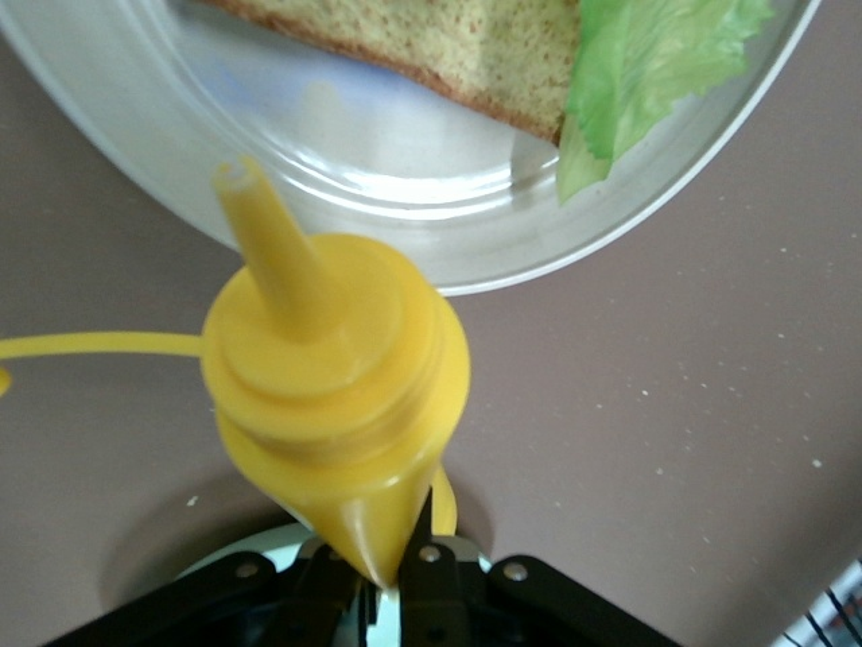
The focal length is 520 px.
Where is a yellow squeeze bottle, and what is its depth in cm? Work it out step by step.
Position in the image: (337, 360)
Endpoints: (238, 467), (408, 263)
Apparent span = √((408 - 238)² + (467 - 263)²) = 266 px
Real span ≈ 4.2 cm
Depth = focal length × real span / apparent span = 520 × 4.2 / 266 = 8.2 cm
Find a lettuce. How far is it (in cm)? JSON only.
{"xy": [648, 54], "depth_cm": 13.3}
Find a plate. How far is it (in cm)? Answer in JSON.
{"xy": [175, 86], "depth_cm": 13.3}
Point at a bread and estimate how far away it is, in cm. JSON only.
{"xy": [499, 57], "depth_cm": 13.3}
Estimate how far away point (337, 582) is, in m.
0.11
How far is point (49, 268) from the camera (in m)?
0.16
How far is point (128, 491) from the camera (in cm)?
21.0
